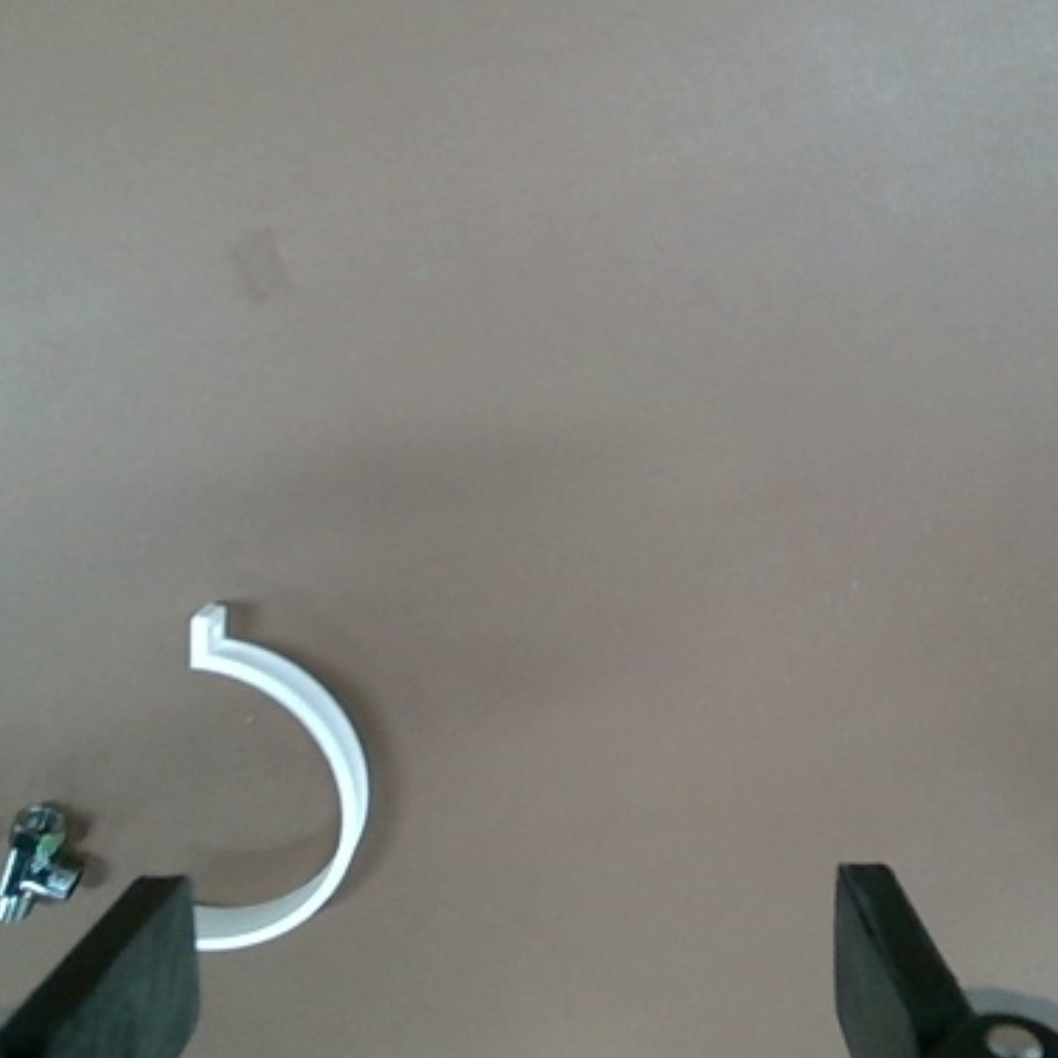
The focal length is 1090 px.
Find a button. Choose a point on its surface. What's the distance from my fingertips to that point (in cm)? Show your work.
Where the fingertips would meet: at (521, 894), depth ~ 16.4 cm
Button: at (37, 860), depth ~ 54.7 cm
Forward = object depth - fingertip depth = 54.7 - 16.4 = 38.3 cm
Right of the fingertips ~ -26.9 cm
Down from the fingertips ~ 12.9 cm
Total distance = sqrt(forward**2 + right**2 + down**2) = sqrt(38.3**2 + (-26.9)**2 + 12.9**2) = 48.5 cm
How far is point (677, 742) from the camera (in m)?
0.543
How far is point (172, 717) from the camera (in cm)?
54.6
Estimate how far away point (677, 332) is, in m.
0.501
